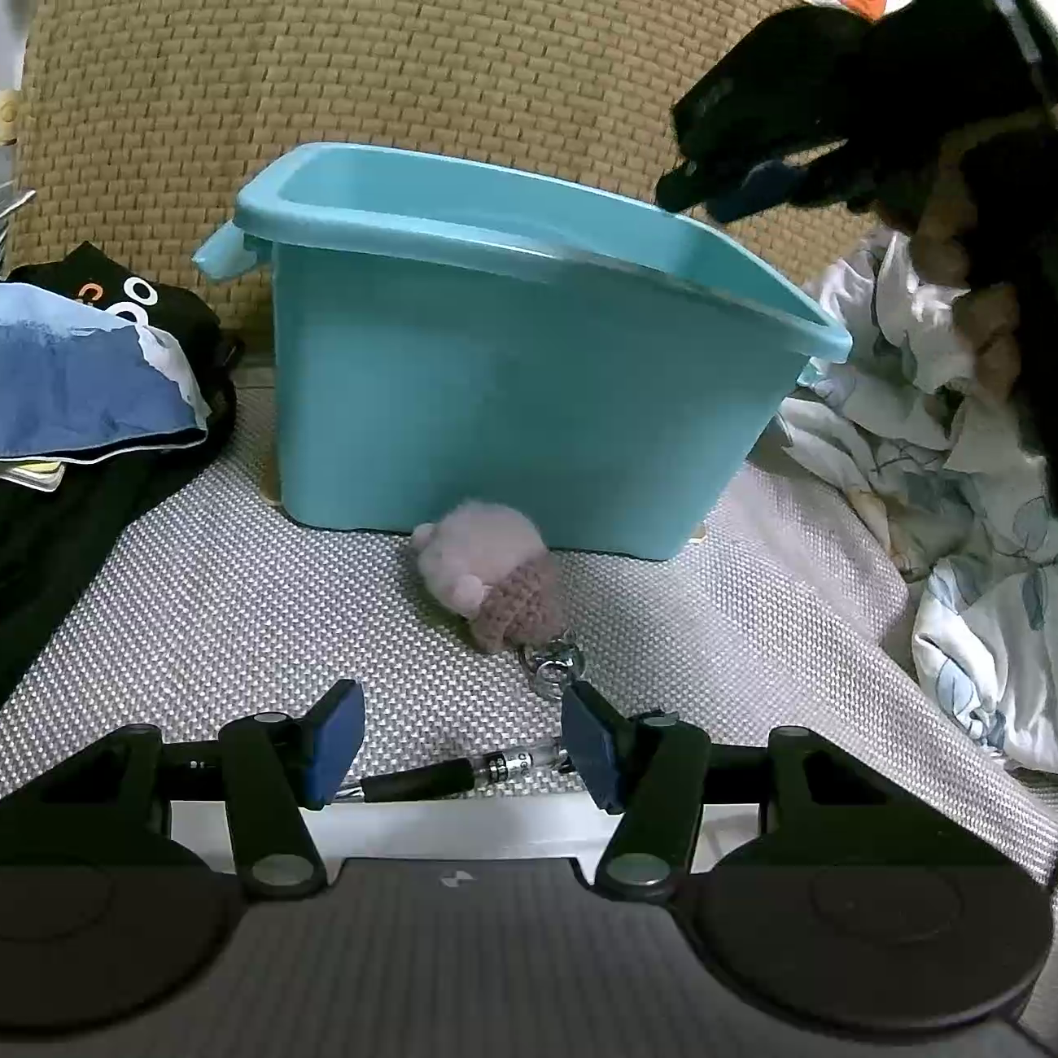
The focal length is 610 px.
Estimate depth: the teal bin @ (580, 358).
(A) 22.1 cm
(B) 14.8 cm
(A)
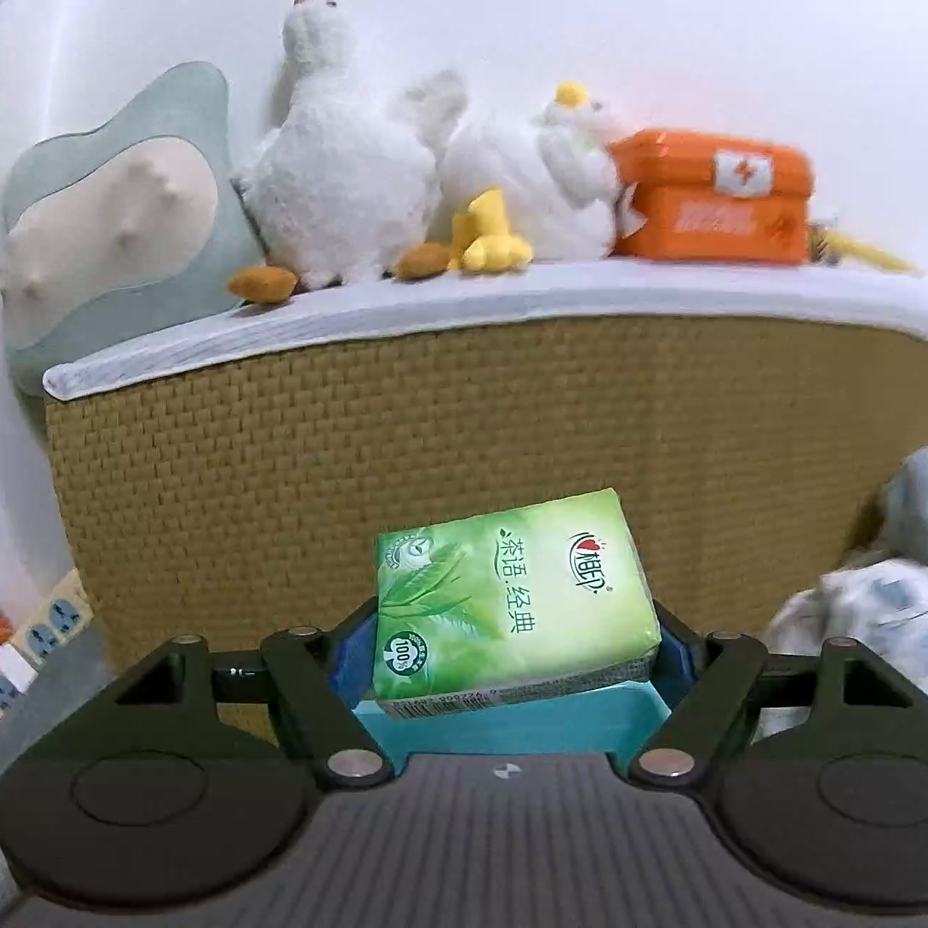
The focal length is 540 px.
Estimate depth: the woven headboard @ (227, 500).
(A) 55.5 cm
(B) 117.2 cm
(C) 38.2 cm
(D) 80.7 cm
(C)
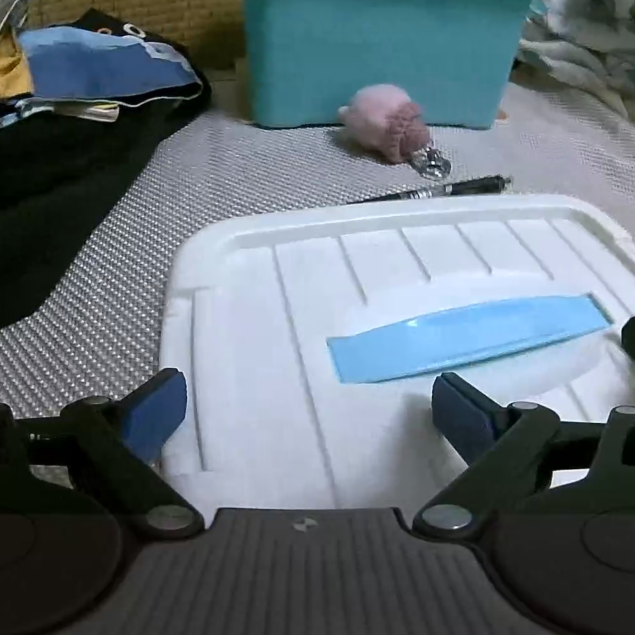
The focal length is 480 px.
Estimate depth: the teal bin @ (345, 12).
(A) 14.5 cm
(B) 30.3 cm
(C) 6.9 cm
(B)
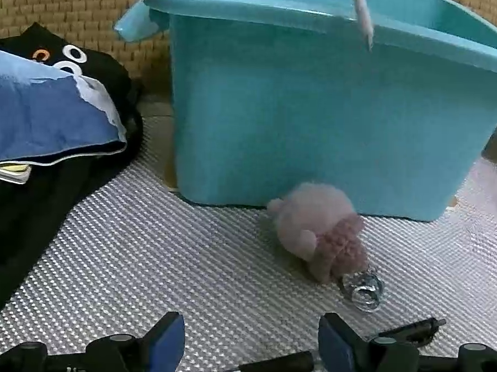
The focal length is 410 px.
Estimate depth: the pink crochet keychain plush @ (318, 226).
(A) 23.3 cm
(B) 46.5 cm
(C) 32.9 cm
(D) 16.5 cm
(A)
